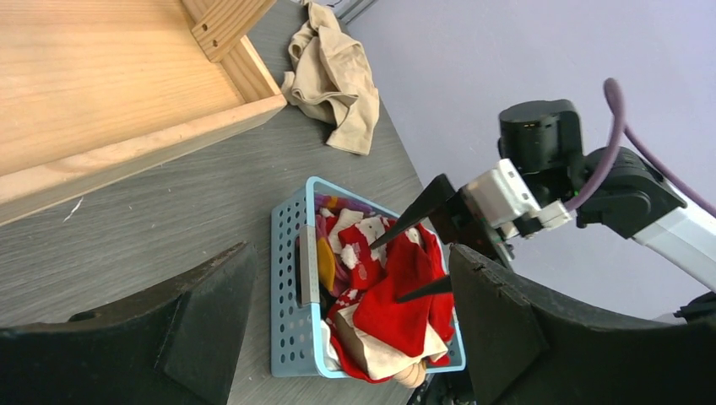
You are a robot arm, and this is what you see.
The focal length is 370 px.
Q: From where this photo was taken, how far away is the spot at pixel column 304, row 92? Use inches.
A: 21.3 inches.
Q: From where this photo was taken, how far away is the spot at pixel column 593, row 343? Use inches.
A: 2.3 inches.
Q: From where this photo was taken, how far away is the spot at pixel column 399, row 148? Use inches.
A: 32.8 inches.
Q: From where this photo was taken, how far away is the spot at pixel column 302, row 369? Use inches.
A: 13.2 inches.
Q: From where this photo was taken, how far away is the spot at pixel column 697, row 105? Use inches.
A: 23.9 inches.
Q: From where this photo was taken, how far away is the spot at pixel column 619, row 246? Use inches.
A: 27.9 inches.
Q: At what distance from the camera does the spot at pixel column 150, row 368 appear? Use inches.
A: 2.9 inches.
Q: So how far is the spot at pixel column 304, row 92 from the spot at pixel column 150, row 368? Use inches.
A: 20.1 inches.
